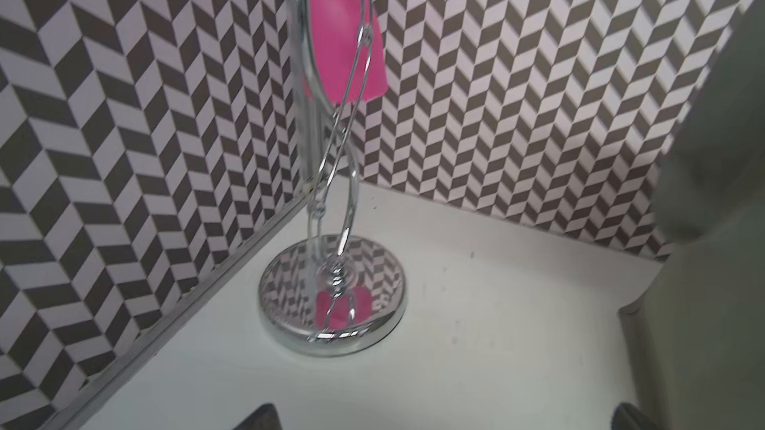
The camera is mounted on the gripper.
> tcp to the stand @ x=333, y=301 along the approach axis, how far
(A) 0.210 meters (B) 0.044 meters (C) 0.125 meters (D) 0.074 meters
(A) 0.210 meters
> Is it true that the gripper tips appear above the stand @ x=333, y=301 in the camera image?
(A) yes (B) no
(B) no
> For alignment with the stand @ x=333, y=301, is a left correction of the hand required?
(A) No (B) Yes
(B) Yes
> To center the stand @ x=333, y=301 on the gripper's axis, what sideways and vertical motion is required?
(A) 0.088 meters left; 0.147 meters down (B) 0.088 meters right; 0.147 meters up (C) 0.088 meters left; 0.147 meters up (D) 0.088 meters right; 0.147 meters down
(A) 0.088 meters left; 0.147 meters down
